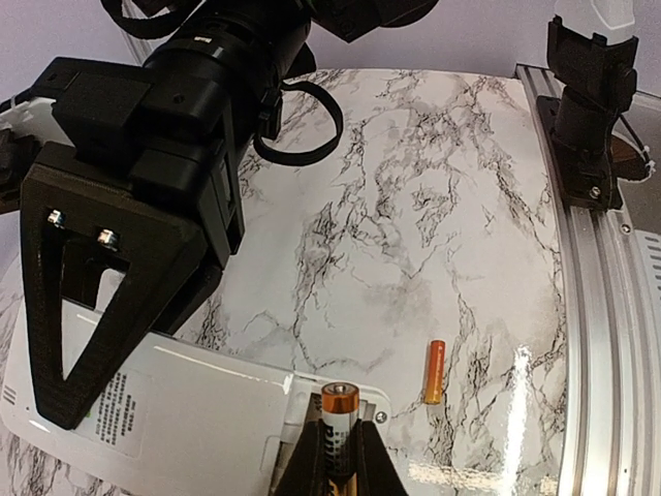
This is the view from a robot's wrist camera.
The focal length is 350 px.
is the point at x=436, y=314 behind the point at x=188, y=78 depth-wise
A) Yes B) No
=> A
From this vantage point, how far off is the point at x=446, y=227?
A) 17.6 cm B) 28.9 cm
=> B
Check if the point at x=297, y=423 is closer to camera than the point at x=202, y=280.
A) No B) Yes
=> B
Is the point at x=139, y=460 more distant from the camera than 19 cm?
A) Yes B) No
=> B
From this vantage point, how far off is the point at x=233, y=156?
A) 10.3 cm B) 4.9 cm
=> A
